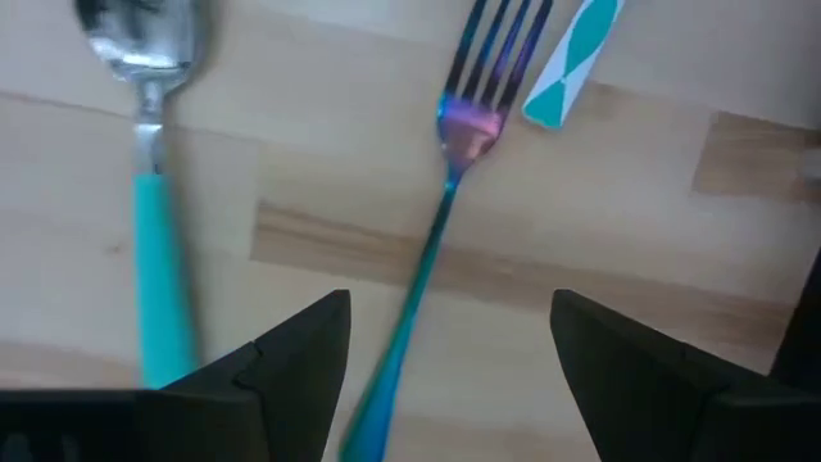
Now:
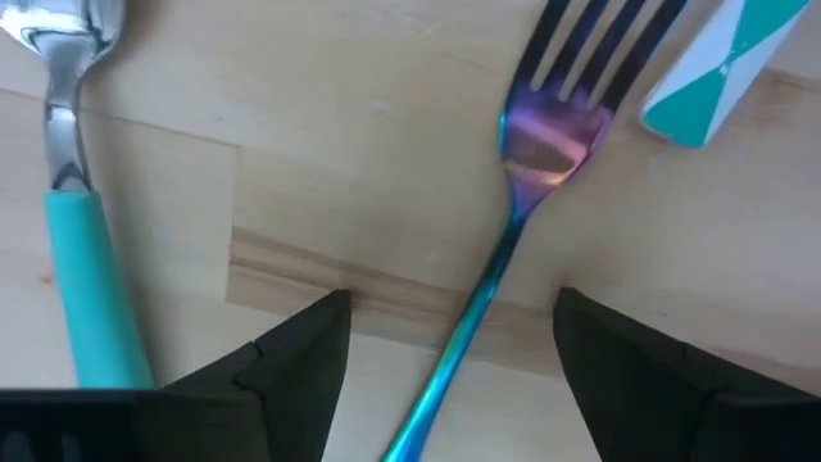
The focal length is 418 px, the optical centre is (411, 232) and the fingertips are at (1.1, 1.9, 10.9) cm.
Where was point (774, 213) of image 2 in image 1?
[616, 175]
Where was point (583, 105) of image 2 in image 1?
[488, 106]
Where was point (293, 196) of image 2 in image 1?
[300, 175]
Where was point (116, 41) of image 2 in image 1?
[189, 71]
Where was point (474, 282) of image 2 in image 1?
[426, 234]
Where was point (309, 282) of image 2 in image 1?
[312, 239]
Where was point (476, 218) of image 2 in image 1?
[424, 184]
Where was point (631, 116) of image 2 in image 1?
[518, 112]
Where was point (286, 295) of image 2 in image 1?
[295, 251]
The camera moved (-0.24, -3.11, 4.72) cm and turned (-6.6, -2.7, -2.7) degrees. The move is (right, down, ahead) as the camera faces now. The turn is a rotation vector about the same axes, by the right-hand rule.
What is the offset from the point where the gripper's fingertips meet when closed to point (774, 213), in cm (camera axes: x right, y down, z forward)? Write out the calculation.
Match in image 1: (616, 175)
Lens distortion: small
Without the rotation = (616, 175) rotated by (6.6, 2.7, 2.7) degrees = (650, 134)
Disparity in x = 650 − 774 = -124 px
Pixels from centre = 650 − 411 = 239 px
Depth = (focal length × move right − pixels from centre × move ahead) ÷ disparity = (418 × (-0.24) − 239 × 4.72) ÷ (-124) = (-100.32 − 1128.08) ÷ (-124) = -1228.4 ÷ (-124) = 9.9 cm
Right of the camera = (x − centre x) × depth ÷ focal length = (774 − 411) × 9.9 ÷ 418 = 8.6 cm
Down from the camera = (y − centre y) × depth ÷ focal length = (213 − 232) × 9.9 ÷ 418 = -0.5 cm
Offset = (right, down, depth) − fingertips = (8.6, -0.5, 9.9) − (1.1, 1.9, 10.9) = (7.5, -2.4, -1.0) cm
Is that point where the fingertips would close? no
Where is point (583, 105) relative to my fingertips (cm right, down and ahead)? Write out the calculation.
Match in image 1: (488, 106)
Lens distortion: small
Without the rotation = (488, 106) rotated by (6.6, 2.7, 2.7) degrees = (520, 54)
Disparity in x = 520 − 583 = -63 px
Pixels from centre = 520 − 411 = 109 px
Depth = (focal length × move right − pixels from centre × move ahead) ÷ disparity = (418 × (-0.24) − 109 × 4.72) ÷ (-63) = (-100.32 − 514.48) ÷ (-63) = -614.8 ÷ (-63) = 9.8 cm
Right of the camera = (x − centre x) × depth ÷ focal length = (583 − 411) × 9.8 ÷ 418 = 4.0 cm
Down from the camera = (y − centre y) × depth ÷ focal length = (105 − 232) × 9.8 ÷ 418 = -3.0 cm
Offset = (right, down, depth) − fingertips = (4.0, -3.0, 9.8) − (1.1, 1.9, 10.9) = (2.9, -4.9, -1.1) cm
Is that point where the fingertips would close? no
